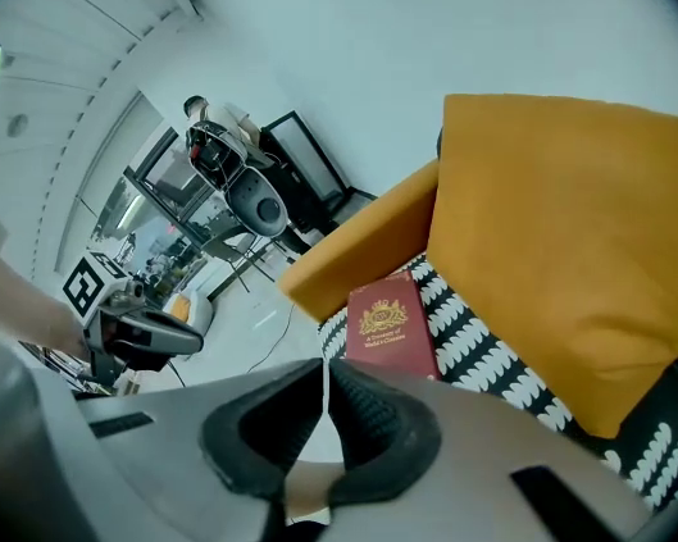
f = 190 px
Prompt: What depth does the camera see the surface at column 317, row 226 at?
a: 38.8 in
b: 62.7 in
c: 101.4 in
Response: b

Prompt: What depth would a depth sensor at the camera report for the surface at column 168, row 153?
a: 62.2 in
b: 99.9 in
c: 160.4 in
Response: a

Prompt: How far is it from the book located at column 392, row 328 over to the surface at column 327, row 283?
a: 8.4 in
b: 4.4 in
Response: a

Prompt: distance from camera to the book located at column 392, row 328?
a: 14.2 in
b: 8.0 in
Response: a

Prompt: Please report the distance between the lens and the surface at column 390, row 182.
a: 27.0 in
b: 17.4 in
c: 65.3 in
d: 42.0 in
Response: d

